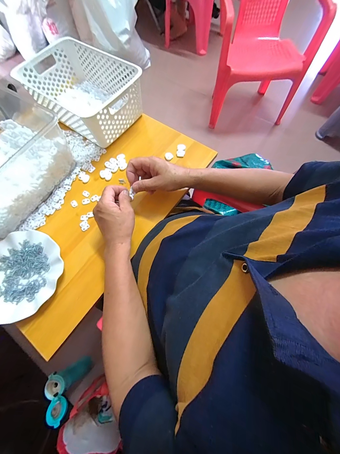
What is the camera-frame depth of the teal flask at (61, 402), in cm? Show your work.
Edges: (87, 355), (48, 426)
Actual size parallel to the image plane: about 28.7 cm
Apparent size = sqrt((87 - 48)^2 + (426 - 355)^2) = 81 px
Focal length: about 180 px
Depth = focal length * actual size / apparent size = 180 * 28.7 / 81 = 63.8 cm
